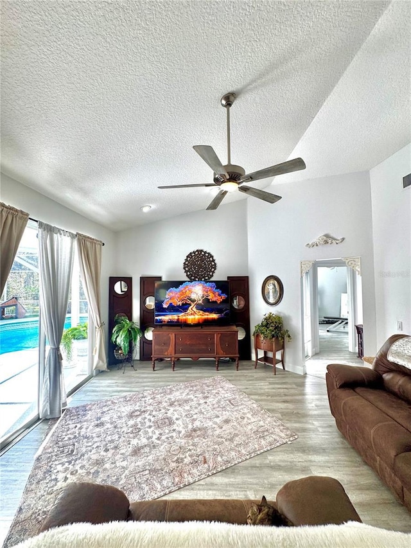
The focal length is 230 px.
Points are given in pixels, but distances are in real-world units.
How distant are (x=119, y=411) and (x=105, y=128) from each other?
3173 millimetres

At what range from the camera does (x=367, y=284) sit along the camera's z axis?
12.1ft

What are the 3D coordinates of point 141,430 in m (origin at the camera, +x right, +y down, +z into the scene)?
(-0.71, 1.73, 2.54)

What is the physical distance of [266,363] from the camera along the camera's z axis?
14.3ft

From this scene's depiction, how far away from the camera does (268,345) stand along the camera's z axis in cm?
422

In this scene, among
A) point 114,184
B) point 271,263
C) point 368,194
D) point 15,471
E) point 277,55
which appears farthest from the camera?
point 271,263

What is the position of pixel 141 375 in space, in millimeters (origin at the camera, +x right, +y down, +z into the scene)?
(-1163, 1846, 4188)

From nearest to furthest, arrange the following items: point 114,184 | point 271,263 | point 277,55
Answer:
point 277,55 → point 114,184 → point 271,263

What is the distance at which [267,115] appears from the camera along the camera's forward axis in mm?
2307

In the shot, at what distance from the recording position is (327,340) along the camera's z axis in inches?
258

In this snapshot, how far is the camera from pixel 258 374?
13.6 ft

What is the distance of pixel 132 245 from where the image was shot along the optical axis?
524 cm

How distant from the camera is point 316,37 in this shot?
1548 millimetres

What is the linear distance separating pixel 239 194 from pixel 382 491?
4577mm

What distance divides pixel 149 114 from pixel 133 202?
1.99 m

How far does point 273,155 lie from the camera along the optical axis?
10.5 ft

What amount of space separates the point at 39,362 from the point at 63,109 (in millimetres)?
2797

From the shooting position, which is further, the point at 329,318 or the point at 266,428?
the point at 329,318

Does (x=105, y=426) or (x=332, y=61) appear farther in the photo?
(x=105, y=426)

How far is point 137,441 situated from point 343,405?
81.9 inches

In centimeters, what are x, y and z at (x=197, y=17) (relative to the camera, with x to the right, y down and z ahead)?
(-4, -141, 127)

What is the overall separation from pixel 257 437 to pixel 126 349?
2752mm
